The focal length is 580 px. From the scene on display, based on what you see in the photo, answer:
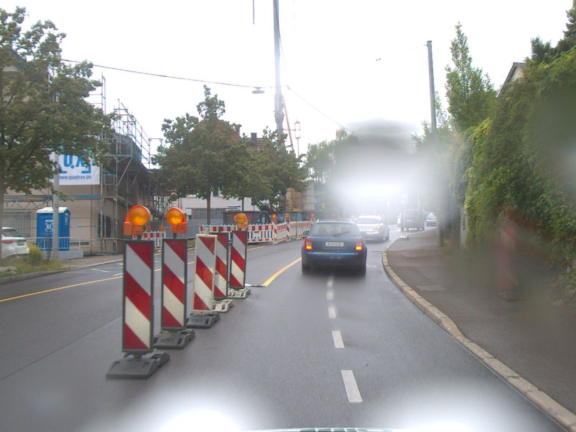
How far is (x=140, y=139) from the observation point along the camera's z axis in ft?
108

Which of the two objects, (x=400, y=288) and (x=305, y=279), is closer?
(x=400, y=288)

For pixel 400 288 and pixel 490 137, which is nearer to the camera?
pixel 490 137

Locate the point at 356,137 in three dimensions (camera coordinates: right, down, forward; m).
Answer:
(9.07, -9.85, 76.28)

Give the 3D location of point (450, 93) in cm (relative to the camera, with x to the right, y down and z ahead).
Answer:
(637, -458, 2244)

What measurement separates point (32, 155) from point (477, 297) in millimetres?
12634

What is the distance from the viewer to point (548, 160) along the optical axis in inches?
362

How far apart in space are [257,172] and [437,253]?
21.8 metres

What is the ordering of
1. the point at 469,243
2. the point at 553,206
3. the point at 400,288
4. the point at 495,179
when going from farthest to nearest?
the point at 469,243
the point at 400,288
the point at 495,179
the point at 553,206

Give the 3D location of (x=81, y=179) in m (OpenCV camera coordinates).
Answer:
(-10.44, -1.76, 29.91)

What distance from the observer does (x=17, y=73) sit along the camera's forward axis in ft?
52.4

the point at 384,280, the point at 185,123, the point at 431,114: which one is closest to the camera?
the point at 384,280

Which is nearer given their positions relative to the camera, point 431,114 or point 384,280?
point 384,280

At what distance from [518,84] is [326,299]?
5334mm

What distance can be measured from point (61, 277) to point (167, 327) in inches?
390

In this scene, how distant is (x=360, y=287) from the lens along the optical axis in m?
12.6

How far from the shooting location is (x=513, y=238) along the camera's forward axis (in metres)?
10.1

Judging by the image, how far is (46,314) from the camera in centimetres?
937

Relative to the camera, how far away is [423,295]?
10675 mm

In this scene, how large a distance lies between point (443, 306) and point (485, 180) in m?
3.04

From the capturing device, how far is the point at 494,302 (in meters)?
9.62

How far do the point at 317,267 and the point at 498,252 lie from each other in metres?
5.04

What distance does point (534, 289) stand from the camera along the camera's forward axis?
33.3 ft
